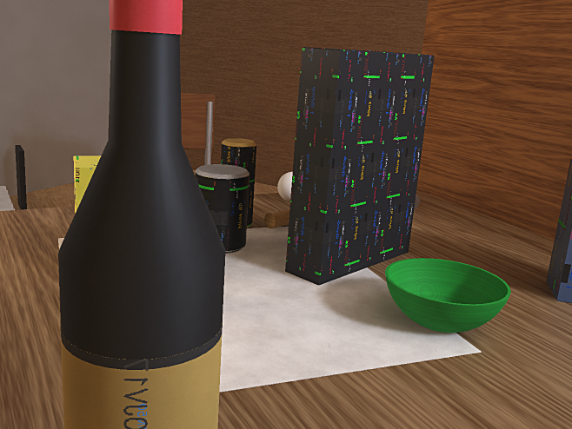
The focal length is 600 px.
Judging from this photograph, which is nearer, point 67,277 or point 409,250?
point 67,277

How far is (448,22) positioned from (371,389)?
88.4cm

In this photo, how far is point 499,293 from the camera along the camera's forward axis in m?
0.66

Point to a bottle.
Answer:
(142,268)

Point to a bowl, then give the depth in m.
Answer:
[447,289], 0.705 m

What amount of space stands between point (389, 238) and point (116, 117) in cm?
62.1

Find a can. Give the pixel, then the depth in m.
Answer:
(226, 201), 0.795 m

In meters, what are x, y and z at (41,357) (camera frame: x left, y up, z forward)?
(0.217, -0.127, 0.533)

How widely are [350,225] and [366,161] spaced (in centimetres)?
8.1

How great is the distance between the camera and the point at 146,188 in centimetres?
25.1

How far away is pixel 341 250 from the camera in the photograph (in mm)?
752

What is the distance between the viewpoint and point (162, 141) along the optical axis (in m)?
0.26

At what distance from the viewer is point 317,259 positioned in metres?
0.73

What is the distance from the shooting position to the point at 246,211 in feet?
2.71

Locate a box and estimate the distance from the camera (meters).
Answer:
(355,159), 0.727 meters

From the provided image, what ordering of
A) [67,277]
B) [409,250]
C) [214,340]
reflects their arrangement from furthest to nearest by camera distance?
[409,250], [214,340], [67,277]

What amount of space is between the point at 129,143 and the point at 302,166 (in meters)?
0.48

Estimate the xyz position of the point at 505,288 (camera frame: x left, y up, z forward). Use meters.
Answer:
(-0.233, -0.079, 0.646)

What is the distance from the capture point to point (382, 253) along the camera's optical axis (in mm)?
825

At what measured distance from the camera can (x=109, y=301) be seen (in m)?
0.25
